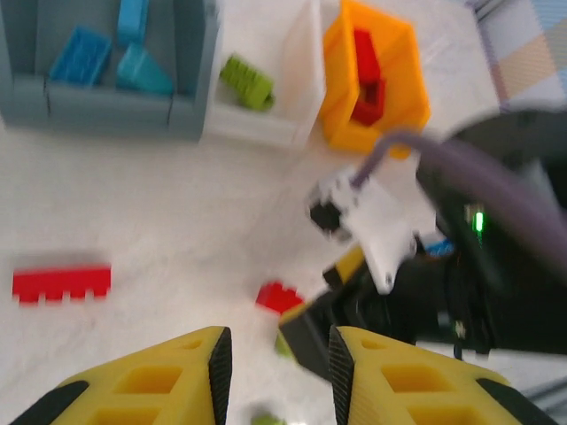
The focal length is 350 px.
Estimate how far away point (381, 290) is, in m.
0.213
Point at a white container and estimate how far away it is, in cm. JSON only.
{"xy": [278, 40], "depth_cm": 45.3}
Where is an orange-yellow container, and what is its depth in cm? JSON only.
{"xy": [406, 105], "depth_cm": 45.5}
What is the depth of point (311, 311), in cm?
21.9
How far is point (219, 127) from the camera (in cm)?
34.1
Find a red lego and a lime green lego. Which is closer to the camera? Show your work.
Red lego: at (51, 282), depth ≈ 25.5 cm
Lime green lego: at (252, 86), depth ≈ 35.1 cm
Depths: 25.5 < 35.1
Answer: red lego
